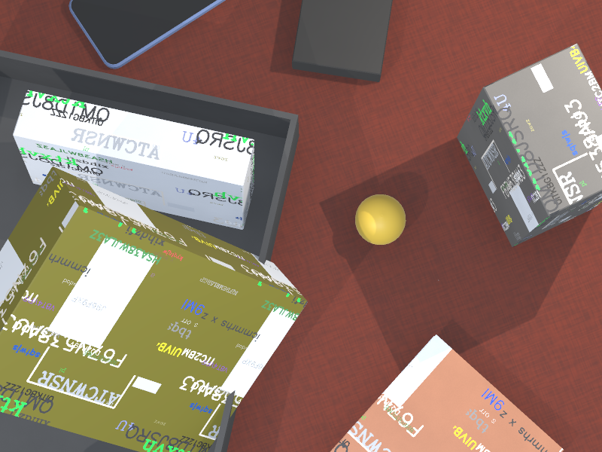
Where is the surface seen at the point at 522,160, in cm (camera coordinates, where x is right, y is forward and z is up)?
(15.1, 89.1, 4.4)

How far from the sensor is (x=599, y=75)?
3.496 feet

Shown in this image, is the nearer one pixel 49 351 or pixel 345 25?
pixel 49 351

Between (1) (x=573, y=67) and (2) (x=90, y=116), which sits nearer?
(1) (x=573, y=67)

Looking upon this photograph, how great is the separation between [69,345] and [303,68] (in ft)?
1.059

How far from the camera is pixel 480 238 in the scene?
1047 millimetres

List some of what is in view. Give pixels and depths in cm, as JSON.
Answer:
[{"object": "box", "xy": [538, 144], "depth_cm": 89.2}]

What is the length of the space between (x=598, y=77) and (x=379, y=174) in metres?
0.196

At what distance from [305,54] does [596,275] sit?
0.955 ft

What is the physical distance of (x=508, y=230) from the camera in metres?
1.029

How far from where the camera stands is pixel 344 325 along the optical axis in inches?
40.83

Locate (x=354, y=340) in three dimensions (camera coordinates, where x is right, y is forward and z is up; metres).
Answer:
(0.043, 1.035, -0.090)

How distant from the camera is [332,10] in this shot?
3.443ft

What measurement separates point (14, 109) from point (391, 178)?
311mm

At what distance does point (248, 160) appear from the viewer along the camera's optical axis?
95.5 centimetres

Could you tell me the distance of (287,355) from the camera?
40.69 inches

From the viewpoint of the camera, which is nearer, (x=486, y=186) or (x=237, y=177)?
(x=237, y=177)

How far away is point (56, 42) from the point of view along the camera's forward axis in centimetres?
107.2
